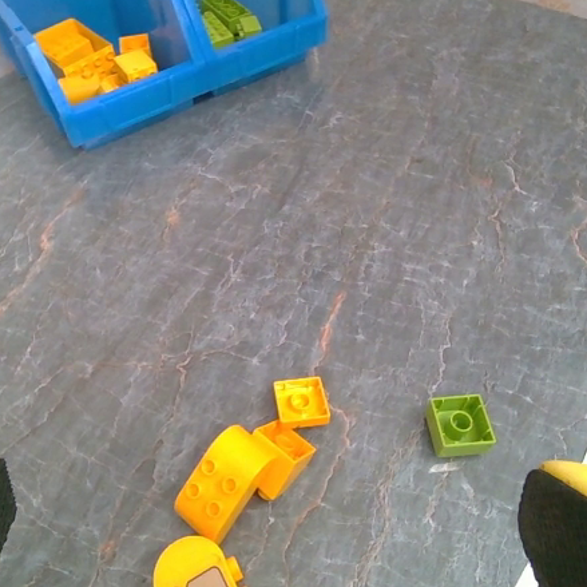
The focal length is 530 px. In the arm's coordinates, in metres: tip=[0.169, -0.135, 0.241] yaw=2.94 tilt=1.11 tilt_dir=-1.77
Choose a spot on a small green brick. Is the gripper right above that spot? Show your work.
Small green brick: pixel (461, 423)
Spot straight below the gripper: below the image
Offset right in the image ≈ 0.118 m
Offset up in the image ≈ 0.104 m
Image right, in the arm's axes = (cos(yaw), sin(yaw)) = (cos(2.94), sin(2.94)) = (-0.980, 0.200)
Image up, in the arm's axes = (-sin(yaw), cos(yaw)) = (-0.200, -0.980)
Move = offset right * image right + offset up * image up = 0.118 * (-0.980, 0.200) + 0.104 * (-0.200, -0.980) = (-0.136, -0.078) m
New position = tip + move = (0.169, -0.135) + (-0.136, -0.078) = (0.033, -0.213) m
Distance to move = sqrt((-0.136)^2 + (-0.078)^2) = 0.157 m
Lined up (within 0.02 m)? 0.157 >= 0.02, so no
